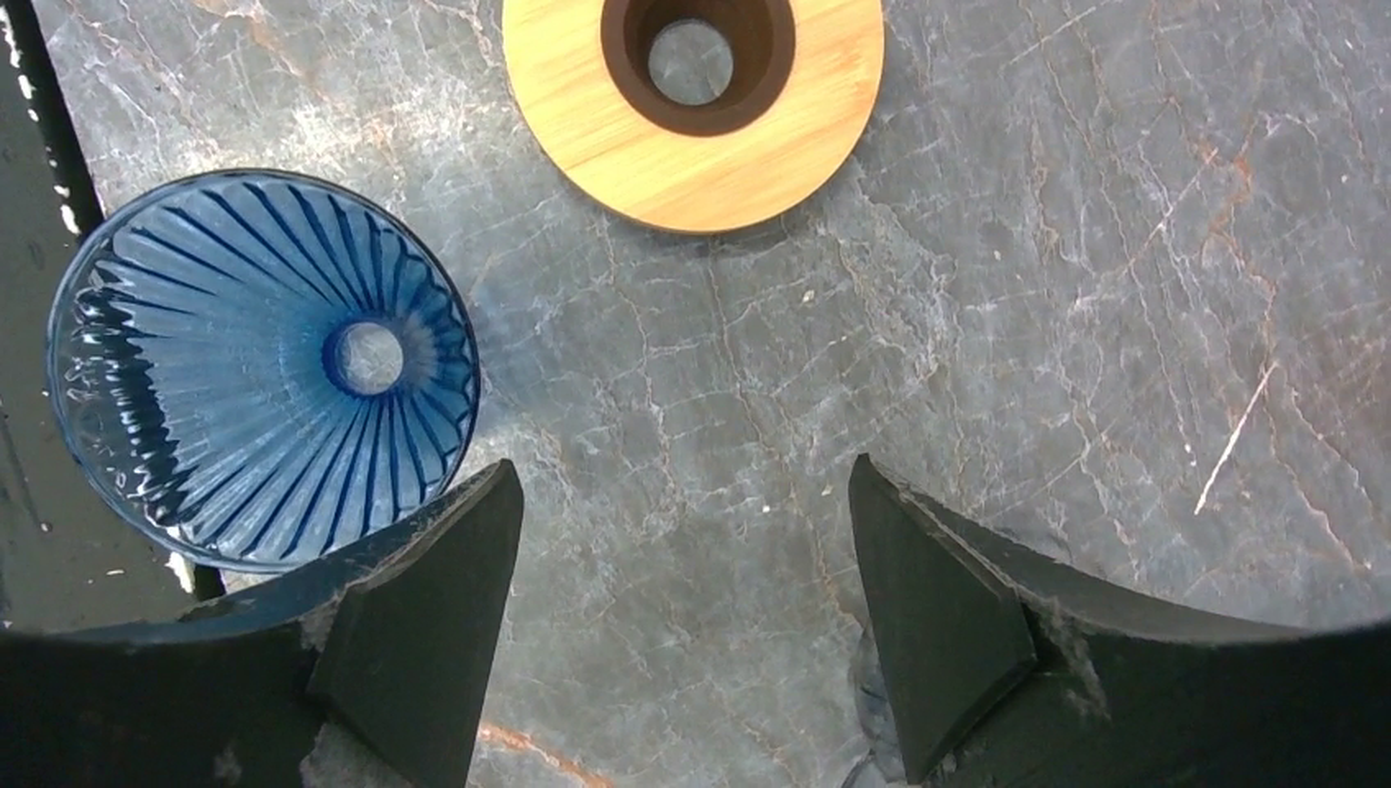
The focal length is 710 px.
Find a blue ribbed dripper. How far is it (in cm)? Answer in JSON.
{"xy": [263, 348], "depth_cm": 22.6}
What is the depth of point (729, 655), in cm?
27.1
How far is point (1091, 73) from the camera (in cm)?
26.2
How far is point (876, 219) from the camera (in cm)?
25.9
